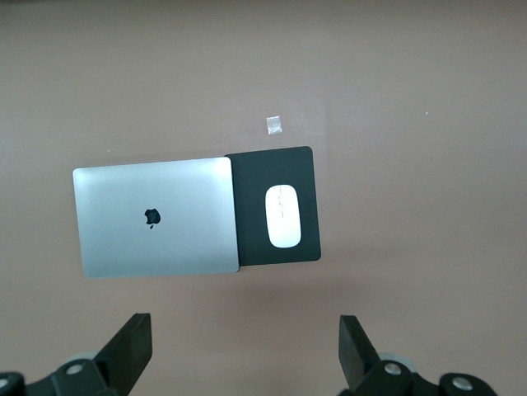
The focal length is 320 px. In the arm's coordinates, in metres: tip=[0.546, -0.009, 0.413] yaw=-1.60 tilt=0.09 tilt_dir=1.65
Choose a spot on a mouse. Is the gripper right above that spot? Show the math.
Mouse: at (282, 214)
Where the gripper would land: (282, 213)
Error right in the picture ≈ 0.001 m
Error up in the picture ≈ -0.001 m
Picture right, in the arm's axes = (cos(yaw), sin(yaw)) = (cos(-1.60), sin(-1.60)) = (-0.029, -1.000)
Picture up, in the arm's axes = (-sin(yaw), cos(yaw)) = (1.000, -0.029)
Move = error right × picture right + error up × picture up = 0.001 × (-0.029, -1.000) + (-0.001) × (1.000, -0.029) = (-0.001, -0.001) m
Goal = tip + move = (0.546, -0.009) + (-0.001, -0.001) = (0.545, -0.010) m
Distance to move = √((-0.001)² + (-0.001)²) = 0.001 m
Lined up (within 0.02 m)? 0.001 < 0.02, so yes
